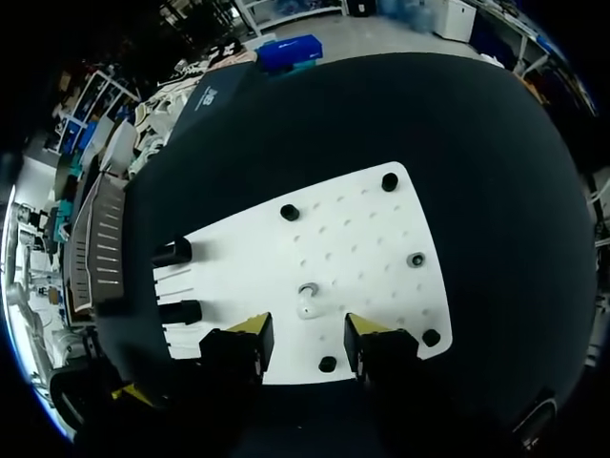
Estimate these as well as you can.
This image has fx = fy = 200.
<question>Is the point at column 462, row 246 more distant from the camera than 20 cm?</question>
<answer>no</answer>
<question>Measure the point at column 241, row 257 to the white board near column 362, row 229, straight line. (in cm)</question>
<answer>about 10 cm</answer>
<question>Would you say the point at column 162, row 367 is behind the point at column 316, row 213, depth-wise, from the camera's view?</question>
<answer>yes</answer>
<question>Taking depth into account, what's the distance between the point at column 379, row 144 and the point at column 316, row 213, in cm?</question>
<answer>about 9 cm</answer>
